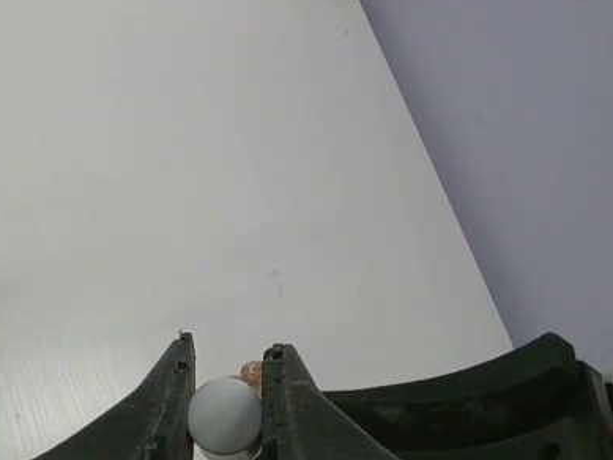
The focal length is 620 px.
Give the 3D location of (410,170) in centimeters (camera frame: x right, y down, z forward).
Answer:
(13.2, -7.4, 80.9)

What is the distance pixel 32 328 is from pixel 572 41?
67.8cm

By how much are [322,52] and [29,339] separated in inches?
21.01

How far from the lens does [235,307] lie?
0.527 meters

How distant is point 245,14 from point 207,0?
0.170 ft

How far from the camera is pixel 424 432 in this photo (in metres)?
0.231

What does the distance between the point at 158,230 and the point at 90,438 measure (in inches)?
17.13

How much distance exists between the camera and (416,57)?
90.7 centimetres

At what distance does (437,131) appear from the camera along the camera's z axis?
2.931ft

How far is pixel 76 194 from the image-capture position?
0.473m

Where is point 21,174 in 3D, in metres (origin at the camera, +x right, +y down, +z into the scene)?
(-0.213, -0.042, 0.450)

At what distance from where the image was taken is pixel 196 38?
648 mm

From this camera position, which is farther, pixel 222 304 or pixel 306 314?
pixel 306 314

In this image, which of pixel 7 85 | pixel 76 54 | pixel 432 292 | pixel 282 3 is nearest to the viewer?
pixel 7 85

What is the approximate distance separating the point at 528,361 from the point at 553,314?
62.7cm

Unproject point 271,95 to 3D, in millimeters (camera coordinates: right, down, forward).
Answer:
(-39, -147, 690)

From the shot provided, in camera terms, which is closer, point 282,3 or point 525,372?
point 525,372

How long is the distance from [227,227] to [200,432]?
451mm

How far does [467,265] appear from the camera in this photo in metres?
0.803

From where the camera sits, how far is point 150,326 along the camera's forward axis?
18.32 inches

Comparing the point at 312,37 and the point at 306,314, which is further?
the point at 312,37

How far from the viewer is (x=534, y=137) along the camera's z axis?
80.1 centimetres

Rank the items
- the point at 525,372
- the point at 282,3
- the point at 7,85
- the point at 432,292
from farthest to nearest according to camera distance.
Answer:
the point at 282,3 → the point at 432,292 → the point at 7,85 → the point at 525,372
